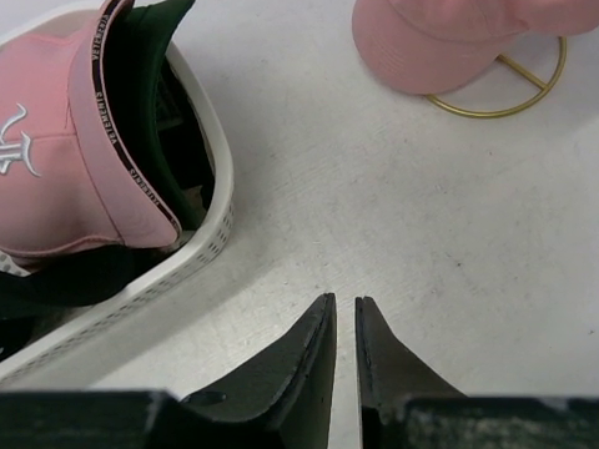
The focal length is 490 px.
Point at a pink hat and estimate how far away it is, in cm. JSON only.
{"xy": [58, 187], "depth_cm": 31.4}
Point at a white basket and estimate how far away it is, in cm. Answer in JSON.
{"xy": [65, 19], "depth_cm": 37.7}
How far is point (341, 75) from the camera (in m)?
0.444
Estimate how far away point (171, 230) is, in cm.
29.5
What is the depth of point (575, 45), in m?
0.433
